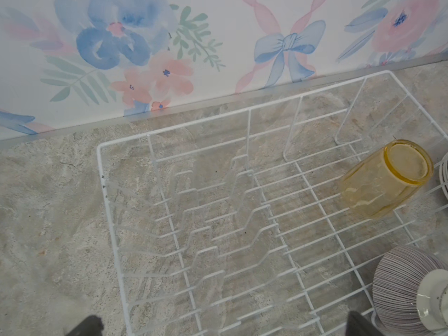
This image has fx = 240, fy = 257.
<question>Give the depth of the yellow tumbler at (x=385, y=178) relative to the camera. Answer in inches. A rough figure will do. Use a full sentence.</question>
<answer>The camera sees the yellow tumbler at (x=385, y=178) at a depth of 12 in.</answer>
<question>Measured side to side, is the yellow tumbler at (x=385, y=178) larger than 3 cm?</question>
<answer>Yes.</answer>
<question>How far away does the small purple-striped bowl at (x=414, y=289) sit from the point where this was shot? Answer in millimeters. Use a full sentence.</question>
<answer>The range from the camera to the small purple-striped bowl at (x=414, y=289) is 281 mm.</answer>
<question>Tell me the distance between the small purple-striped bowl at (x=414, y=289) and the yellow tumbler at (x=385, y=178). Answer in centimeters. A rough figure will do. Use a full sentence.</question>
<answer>Taking depth into account, the small purple-striped bowl at (x=414, y=289) and the yellow tumbler at (x=385, y=178) are 13 cm apart.</answer>
